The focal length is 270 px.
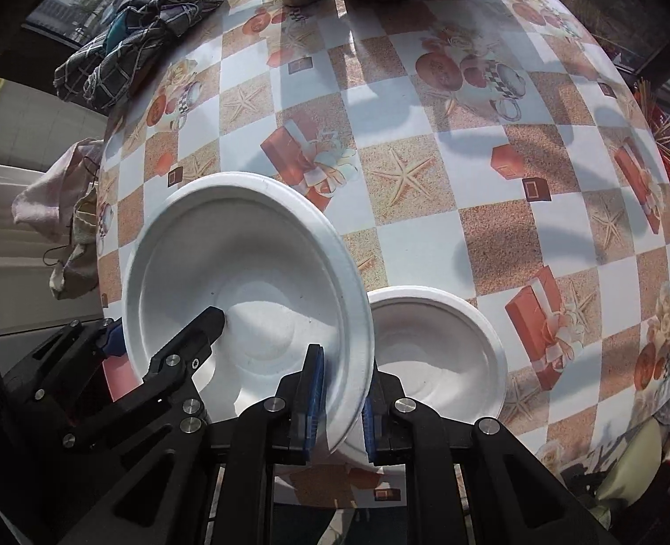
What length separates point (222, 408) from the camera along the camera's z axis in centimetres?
13.0

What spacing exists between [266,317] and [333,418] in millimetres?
71

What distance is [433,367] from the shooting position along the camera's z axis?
180 millimetres

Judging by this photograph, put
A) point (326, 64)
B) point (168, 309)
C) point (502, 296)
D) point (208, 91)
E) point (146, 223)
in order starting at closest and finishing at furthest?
point (146, 223)
point (168, 309)
point (502, 296)
point (326, 64)
point (208, 91)

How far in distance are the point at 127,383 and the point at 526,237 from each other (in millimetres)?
442

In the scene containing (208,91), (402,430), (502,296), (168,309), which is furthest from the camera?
(208,91)

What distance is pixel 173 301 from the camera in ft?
0.43

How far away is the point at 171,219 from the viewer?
109 millimetres

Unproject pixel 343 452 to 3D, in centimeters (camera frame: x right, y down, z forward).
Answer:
(0.5, 12.1, 15.6)

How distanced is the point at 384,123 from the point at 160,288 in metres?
0.20

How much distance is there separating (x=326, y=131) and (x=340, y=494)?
332mm

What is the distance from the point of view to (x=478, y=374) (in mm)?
149

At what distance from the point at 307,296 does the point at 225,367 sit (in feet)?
0.22

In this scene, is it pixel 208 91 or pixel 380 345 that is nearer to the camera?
pixel 380 345

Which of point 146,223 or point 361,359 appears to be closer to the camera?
point 361,359

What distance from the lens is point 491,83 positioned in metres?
0.17

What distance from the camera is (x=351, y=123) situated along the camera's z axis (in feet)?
0.66

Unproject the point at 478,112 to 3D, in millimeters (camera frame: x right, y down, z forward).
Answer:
(118, -134, 176)

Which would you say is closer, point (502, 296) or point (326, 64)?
point (502, 296)

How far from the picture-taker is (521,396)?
0.550ft

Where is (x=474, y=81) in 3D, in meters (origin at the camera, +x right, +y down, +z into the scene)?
(0.122, -0.170, 0.175)

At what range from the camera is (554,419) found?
0.512ft

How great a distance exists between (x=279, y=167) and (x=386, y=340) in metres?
0.16
